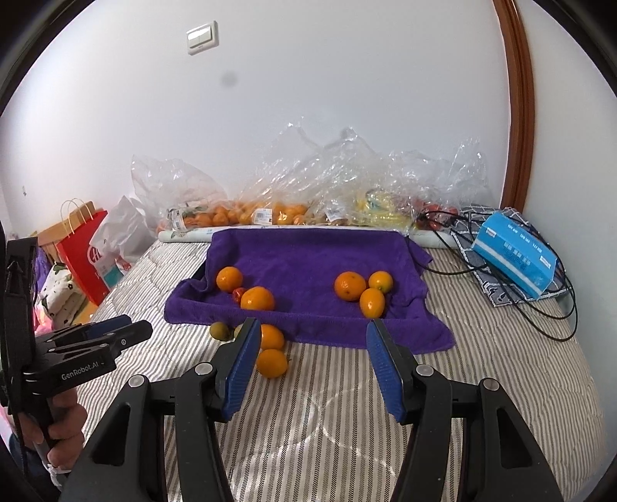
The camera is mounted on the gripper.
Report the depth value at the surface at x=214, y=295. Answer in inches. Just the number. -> 13.7
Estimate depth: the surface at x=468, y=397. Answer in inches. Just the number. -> 2.3
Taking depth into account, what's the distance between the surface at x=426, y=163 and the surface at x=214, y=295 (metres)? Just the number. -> 0.428
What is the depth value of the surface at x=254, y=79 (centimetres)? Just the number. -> 41.7
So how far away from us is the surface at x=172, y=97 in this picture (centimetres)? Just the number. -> 43.5
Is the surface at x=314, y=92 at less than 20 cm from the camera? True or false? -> false
